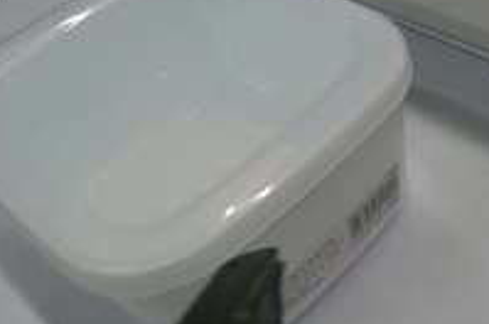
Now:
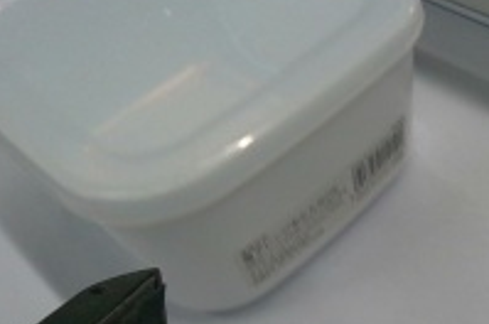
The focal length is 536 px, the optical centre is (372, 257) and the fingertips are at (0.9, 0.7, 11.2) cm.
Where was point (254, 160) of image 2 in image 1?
[256, 224]
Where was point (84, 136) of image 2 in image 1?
[86, 206]
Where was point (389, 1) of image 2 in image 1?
[379, 55]
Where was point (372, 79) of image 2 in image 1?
[364, 138]
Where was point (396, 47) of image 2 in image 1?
[388, 102]
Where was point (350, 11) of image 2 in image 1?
[341, 66]
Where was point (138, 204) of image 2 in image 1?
[145, 277]
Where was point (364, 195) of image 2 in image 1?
[361, 240]
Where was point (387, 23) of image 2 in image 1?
[377, 78]
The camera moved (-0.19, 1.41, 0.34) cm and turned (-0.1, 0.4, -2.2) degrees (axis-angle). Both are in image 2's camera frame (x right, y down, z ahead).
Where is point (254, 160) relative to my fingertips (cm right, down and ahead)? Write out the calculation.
Match in image 1: (256, 224)
Lens distortion: small
Corrected for the turn = (256, 224) rotated by (0.1, -0.4, 2.2) degrees = (253, 219)
Shift in y = 219 − 160 = 59 px
Pixels from centre = 219 − 257 = -38 px
Depth = (focal length × move down − pixels from centre × move ahead) / shift = (536 × 1.41 − (-38) × 0.34) / 59 = (755.76 − (-12.92)) / 59 = 768.68 / 59 = 13.0 cm
Right of the camera = (x − centre x) × depth / focal length = (254 − 372) × 13.0 / 536 = -2.9 cm
Down from the camera = (y − centre y) × depth / focal length = (160 − 257) × 13.0 / 536 = -2.4 cm
Offset = (right, down, depth) − fingertips = (-2.9, -2.4, 13.0) − (0.9, 0.7, 11.2) = (-3.8, -3.1, 1.8) cm
Is that point where the fingertips would close? no
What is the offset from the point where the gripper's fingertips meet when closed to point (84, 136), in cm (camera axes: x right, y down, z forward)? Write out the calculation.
Match in image 1: (86, 206)
Lens distortion: small
Corrected for the turn = (86, 206) rotated by (0.1, -0.4, 2.2) degrees = (83, 194)
Shift in y = 194 − 136 = 58 px
Pixels from centre = 194 − 257 = -63 px
Depth = (focal length × move down − pixels from centre × move ahead) / shift = (536 × 1.41 − (-63) × 0.34) / 58 = (755.76 − (-21.42)) / 58 = 777.18 / 58 = 13.4 cm
Right of the camera = (x − centre x) × depth / focal length = (84 − 372) × 13.4 / 536 = -7.2 cm
Down from the camera = (y − centre y) × depth / focal length = (136 − 257) × 13.4 / 536 = -3.0 cm
Offset = (right, down, depth) − fingertips = (-7.2, -3.0, 13.4) − (0.9, 0.7, 11.2) = (-8.1, -3.7, 2.2) cm
Is that point where the fingertips would close? no
